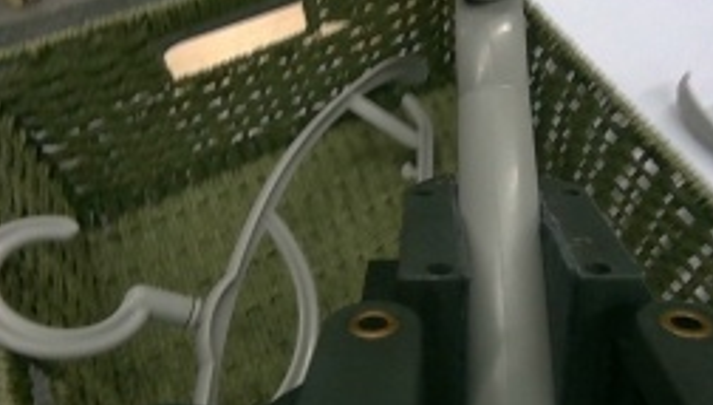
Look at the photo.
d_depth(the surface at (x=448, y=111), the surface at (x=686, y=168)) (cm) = 18.0
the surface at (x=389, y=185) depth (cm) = 37.6
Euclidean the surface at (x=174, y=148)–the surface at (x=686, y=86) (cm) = 32.6
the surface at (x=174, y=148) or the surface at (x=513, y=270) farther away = surface at (x=174, y=148)
